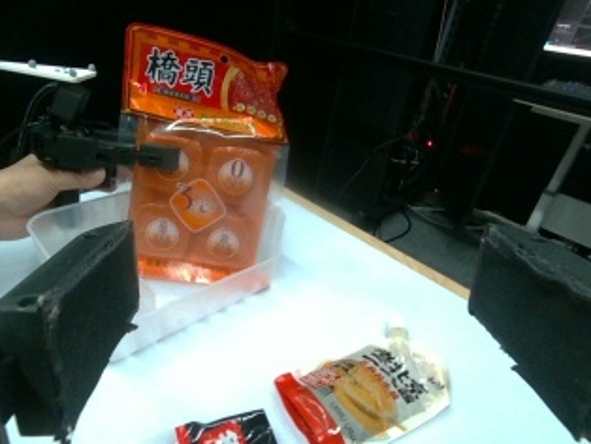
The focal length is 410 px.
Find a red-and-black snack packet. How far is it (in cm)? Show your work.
Pixel: (239, 431)
Edges: (175, 430), (271, 430)
Span in pixels = 271 − 175 = 96 px
True span ≈ 7.2 cm
Depth = focal length × true span ÷ span in pixels = 410 × 7.2 ÷ 96 = 30.8 cm
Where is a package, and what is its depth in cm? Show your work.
Pixel: (200, 108)
Edges: (197, 281), (208, 42)
Span in pixels = √((208 − 197)² + (281 − 42)²) = 239 px
True span ≈ 25.4 cm
Depth = focal length × true span ÷ span in pixels = 410 × 25.4 ÷ 239 = 43.6 cm
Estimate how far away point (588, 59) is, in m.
1.288
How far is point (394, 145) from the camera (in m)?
1.759
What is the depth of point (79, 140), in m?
0.372
